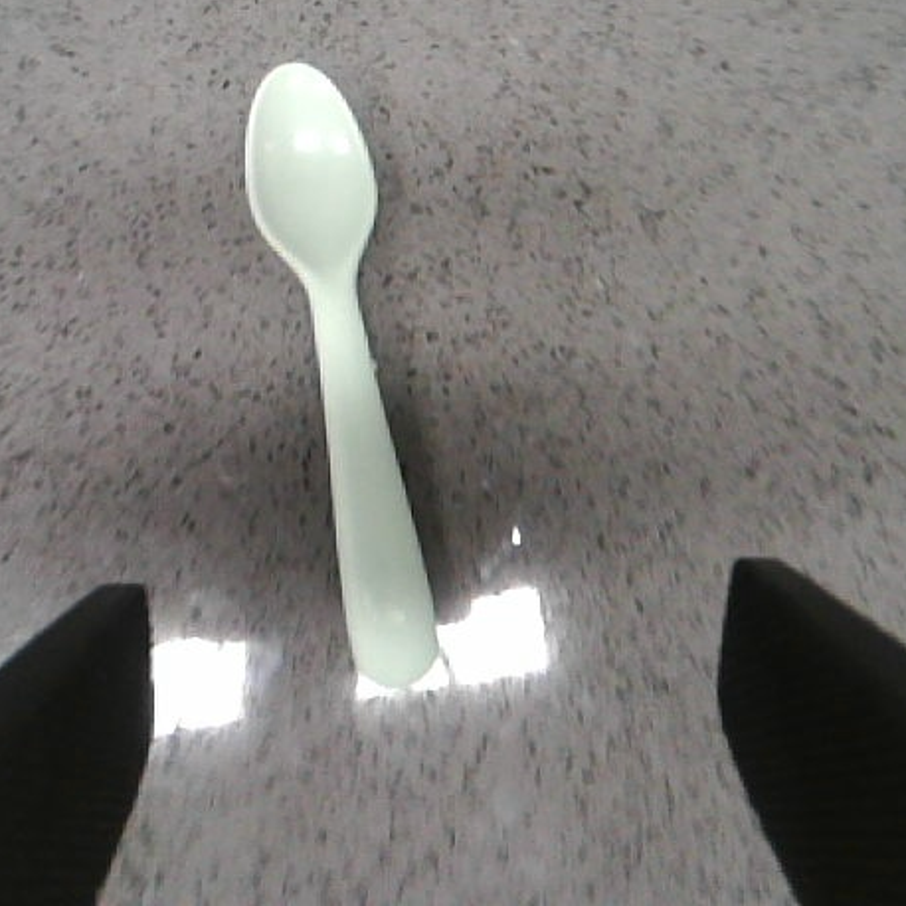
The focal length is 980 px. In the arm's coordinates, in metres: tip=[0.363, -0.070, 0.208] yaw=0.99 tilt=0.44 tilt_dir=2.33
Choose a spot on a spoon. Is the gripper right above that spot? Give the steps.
Spoon: pixel (307, 163)
Spot straight below the gripper: (372, 535)
Offset right in the picture ≈ -0.018 m
Offset up in the picture ≈ 0.092 m
Picture right, in the arm's axes = (cos(yaw), sin(yaw)) = (cos(0.99), sin(0.99)) = (0.549, 0.836)
Picture up, in the arm's axes = (-sin(yaw), cos(yaw)) = (-0.836, 0.549)
Move = offset right · picture right + offset up · picture up = -0.018 · (0.549, 0.836) + 0.092 · (-0.836, 0.549) = (-0.087, 0.035) m
Target = tip + move = (0.363, -0.070) + (-0.087, 0.035) = (0.276, -0.035) m
Distance to move = √((-0.087)² + 0.035²) = 0.094 m
Lined up (within 0.02 m)? 0.094 ≥ 0.02, so no
